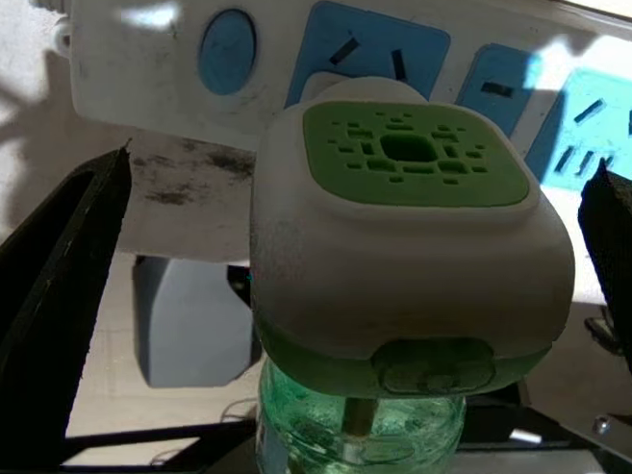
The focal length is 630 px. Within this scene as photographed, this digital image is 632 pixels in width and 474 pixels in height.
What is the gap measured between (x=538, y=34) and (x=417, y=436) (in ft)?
0.32

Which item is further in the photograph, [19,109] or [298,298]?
[19,109]

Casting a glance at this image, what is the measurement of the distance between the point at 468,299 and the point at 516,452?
38.1cm

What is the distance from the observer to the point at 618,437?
44.2cm

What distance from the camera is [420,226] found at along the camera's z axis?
9.2 cm

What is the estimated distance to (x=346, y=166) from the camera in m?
0.10

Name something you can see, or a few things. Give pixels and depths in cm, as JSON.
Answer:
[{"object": "round blue switch", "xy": [228, 48], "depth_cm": 14.4}]

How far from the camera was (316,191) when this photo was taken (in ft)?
0.31

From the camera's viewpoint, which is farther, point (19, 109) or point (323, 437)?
point (19, 109)

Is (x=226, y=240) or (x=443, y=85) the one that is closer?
(x=443, y=85)

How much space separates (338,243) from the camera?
89 millimetres

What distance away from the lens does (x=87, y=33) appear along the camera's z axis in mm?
141

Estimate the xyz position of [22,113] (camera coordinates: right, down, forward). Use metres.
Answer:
(-0.086, -0.036, 0.180)

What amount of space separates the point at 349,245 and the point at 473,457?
375 millimetres

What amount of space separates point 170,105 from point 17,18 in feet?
0.17

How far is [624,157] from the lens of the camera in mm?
173

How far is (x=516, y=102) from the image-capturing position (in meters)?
0.16

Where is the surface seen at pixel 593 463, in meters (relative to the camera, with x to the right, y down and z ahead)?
(0.186, 0.152, 0.428)
